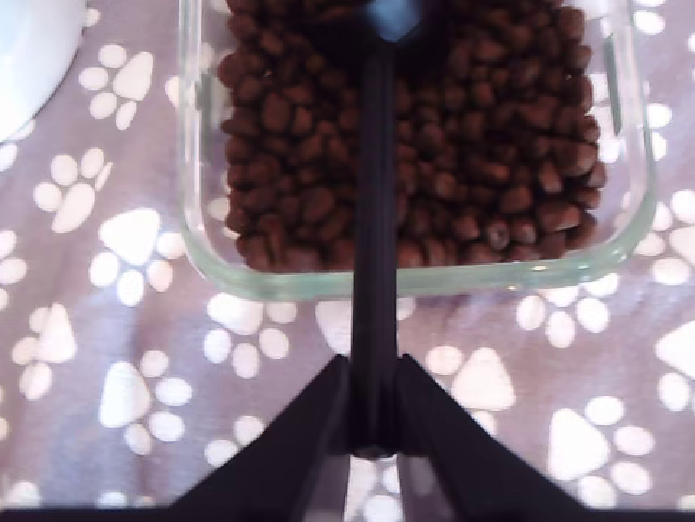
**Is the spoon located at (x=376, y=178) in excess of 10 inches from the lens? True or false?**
False

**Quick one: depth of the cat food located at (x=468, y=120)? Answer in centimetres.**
18.1 centimetres

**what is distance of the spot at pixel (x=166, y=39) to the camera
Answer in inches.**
9.5 inches

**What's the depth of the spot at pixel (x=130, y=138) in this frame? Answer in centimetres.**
23.6 centimetres

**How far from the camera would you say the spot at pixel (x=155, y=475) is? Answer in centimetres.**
21.4 centimetres

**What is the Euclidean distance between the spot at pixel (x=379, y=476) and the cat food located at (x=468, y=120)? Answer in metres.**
0.111 metres

